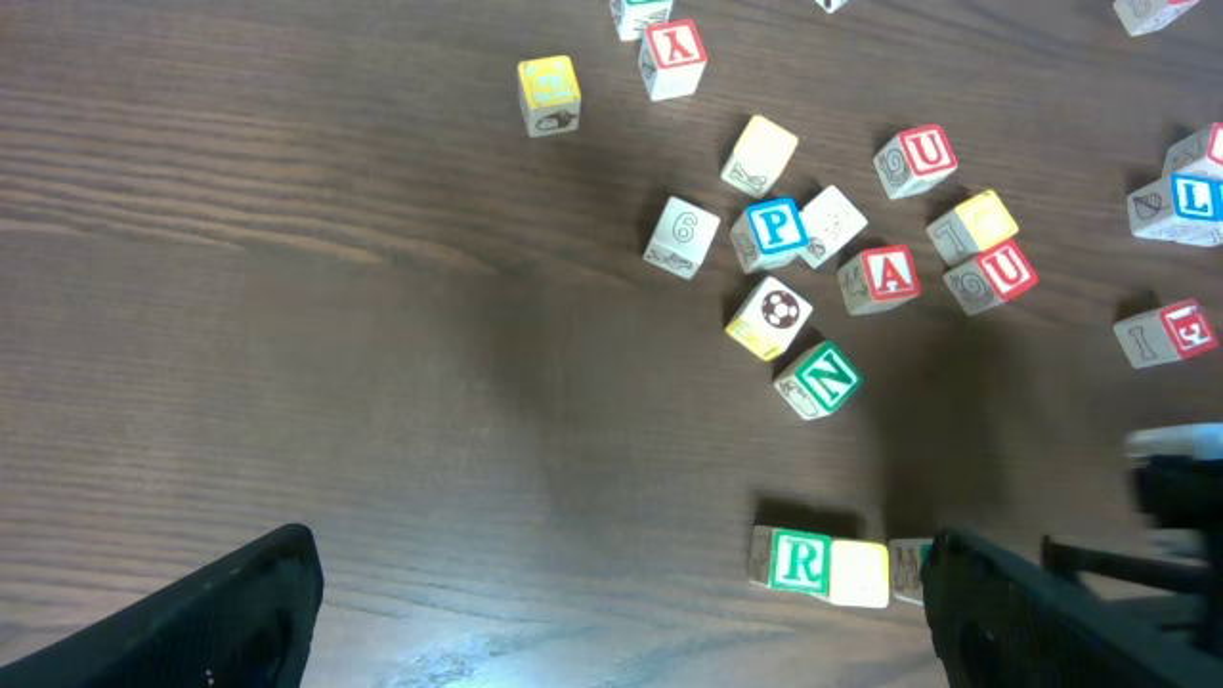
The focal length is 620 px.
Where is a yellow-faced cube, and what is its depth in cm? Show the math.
Position in the image: (858, 572)
Opposite edges: (858, 606), (863, 541)
Apparent size = sqrt((863 - 858)**2 + (606 - 541)**2) = 65 px
Actual size ~ 3.1 cm
Distance from the camera = focal length * actual size / apparent size = 620 * 3.1 / 65 = 29.6 cm
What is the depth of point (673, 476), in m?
0.331
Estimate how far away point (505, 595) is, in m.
0.308
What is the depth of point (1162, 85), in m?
0.436
